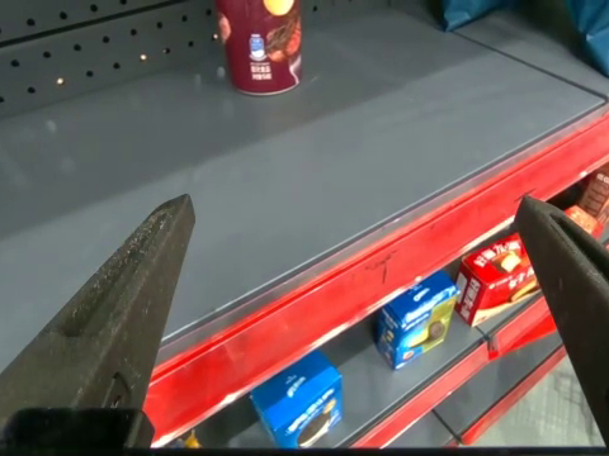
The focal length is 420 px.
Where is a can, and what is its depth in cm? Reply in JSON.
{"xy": [259, 23], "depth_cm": 30.3}
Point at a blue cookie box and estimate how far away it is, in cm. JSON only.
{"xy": [294, 394], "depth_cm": 44.0}
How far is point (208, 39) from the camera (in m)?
0.38
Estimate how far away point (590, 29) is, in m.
0.37
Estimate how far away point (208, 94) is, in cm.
34.1
